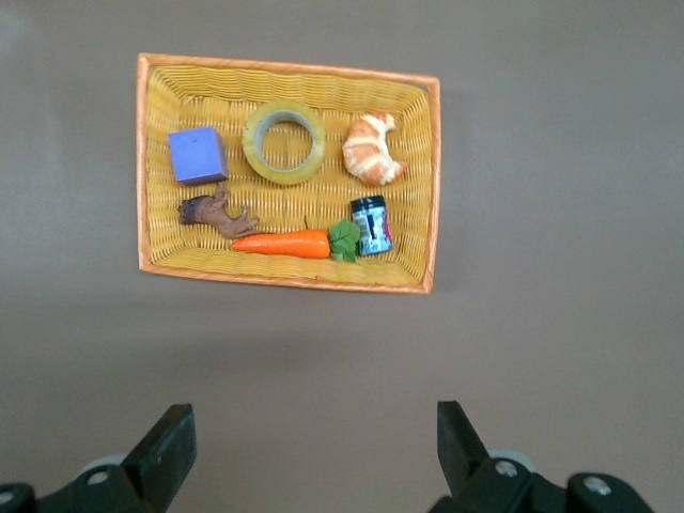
Suppose the purple cube at x=198, y=155 stays put and the croissant gets nudged toward it. Seen from the camera, does the croissant slide left or right?

left

After a quarter turn counterclockwise, is the croissant above or below the purple cube at x=198, y=155?

above

